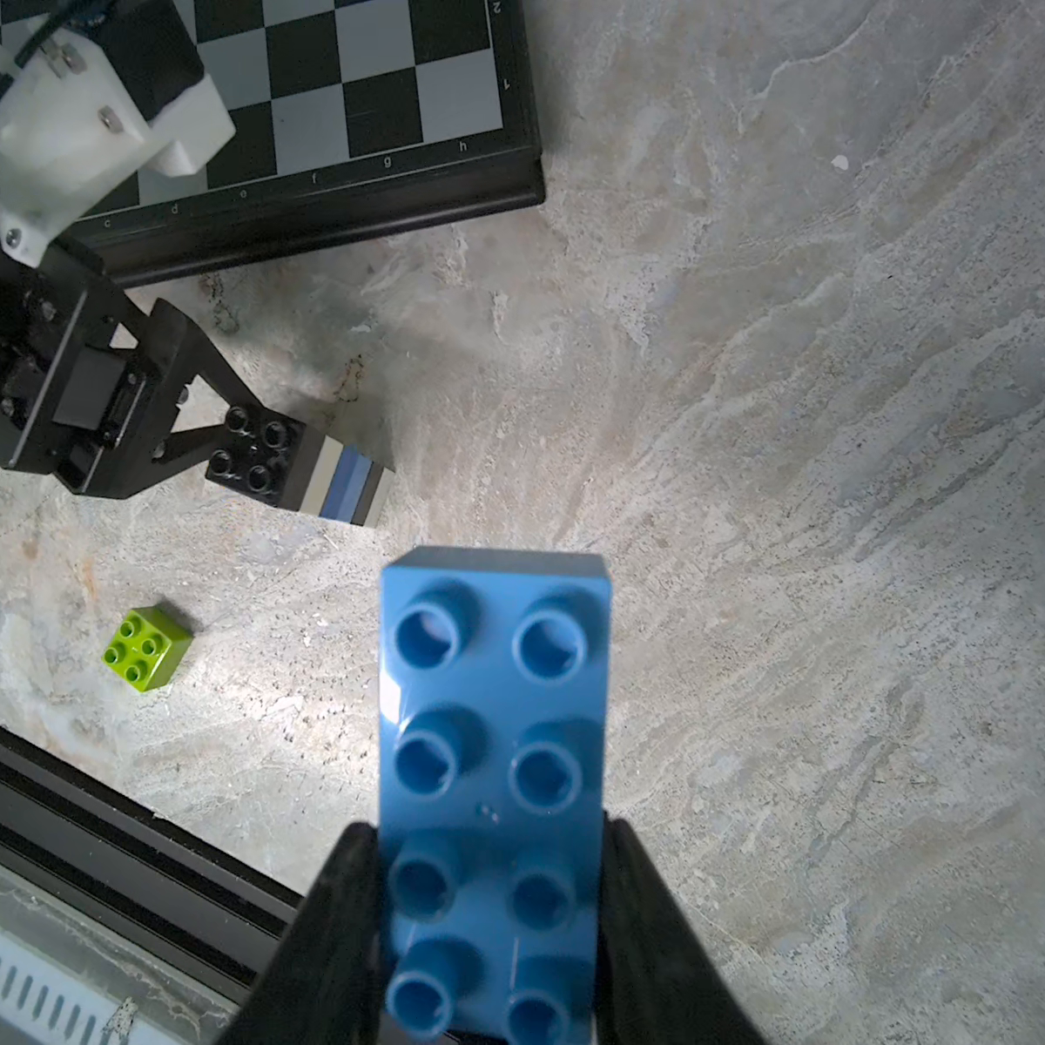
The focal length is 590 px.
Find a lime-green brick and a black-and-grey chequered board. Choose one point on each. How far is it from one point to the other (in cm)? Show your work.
Lime-green brick: pixel (149, 650), depth ≈ 32.2 cm
Black-and-grey chequered board: pixel (349, 81), depth ≈ 30.2 cm
Gap in the image plane ≈ 30.0 cm
Depth gap = 32.2 − 30.2 = 2.0 cm
Straight-line distance = √(gap in the image plane² + depth gap²) = √(30.0² + 2.0²) = 30.1 cm
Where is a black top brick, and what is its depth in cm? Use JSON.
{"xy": [259, 447], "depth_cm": 27.4}
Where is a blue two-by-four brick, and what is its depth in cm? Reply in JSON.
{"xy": [495, 724], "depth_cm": 7.6}
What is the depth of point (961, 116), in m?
0.309
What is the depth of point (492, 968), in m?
0.078
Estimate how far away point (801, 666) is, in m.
0.307
